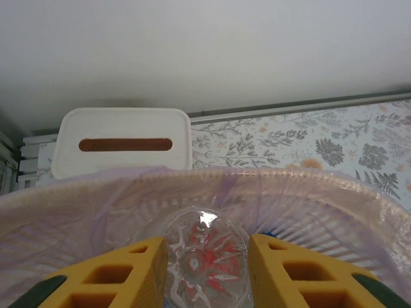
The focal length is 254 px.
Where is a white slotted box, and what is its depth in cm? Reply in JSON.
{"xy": [122, 144], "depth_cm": 36.6}
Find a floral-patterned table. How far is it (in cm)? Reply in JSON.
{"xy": [308, 137], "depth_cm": 51.0}
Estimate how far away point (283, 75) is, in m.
0.507
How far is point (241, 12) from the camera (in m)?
0.369
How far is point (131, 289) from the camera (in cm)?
5.8
